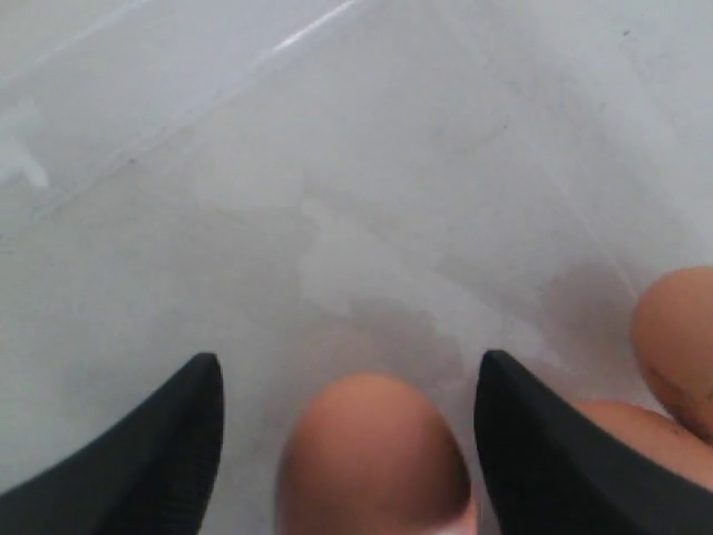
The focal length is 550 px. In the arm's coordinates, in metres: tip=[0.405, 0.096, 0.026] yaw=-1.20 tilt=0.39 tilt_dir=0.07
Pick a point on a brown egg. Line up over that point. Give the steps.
Brown egg: pixel (372, 465)
Going straight down, the gripper lands at: (352, 390)
Gap right in the picture ~ 0.002 m
Gap up in the picture ~ -0.008 m
Picture right, in the arm's axes = (cos(yaw), sin(yaw)) = (cos(-1.20), sin(-1.20)) = (0.362, -0.932)
Picture up, in the arm's axes = (-sin(yaw), cos(yaw)) = (0.932, 0.362)
Move = gap right * picture right + gap up * picture up = 0.002 * (0.362, -0.932) + (-0.008) * (0.932, 0.362) = (-0.007, -0.005) m
New position = tip + move = (0.405, 0.096) + (-0.007, -0.005) = (0.398, 0.091) m
Length of the move = sqrt((-0.007)**2 + (-0.005)**2) = 0.009 m
Lined up already (within 0.02 m)? 0.009 < 0.02, so yes
